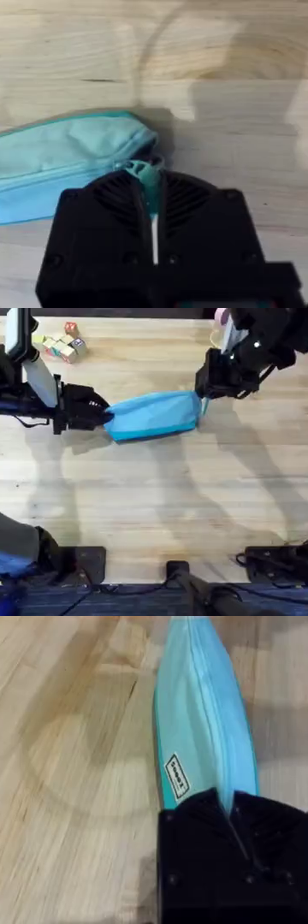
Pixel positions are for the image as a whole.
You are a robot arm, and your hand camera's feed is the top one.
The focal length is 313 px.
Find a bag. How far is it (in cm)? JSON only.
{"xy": [35, 175], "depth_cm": 23.5}
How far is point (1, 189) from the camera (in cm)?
23.5
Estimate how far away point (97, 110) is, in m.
0.29
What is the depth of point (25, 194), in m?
0.24
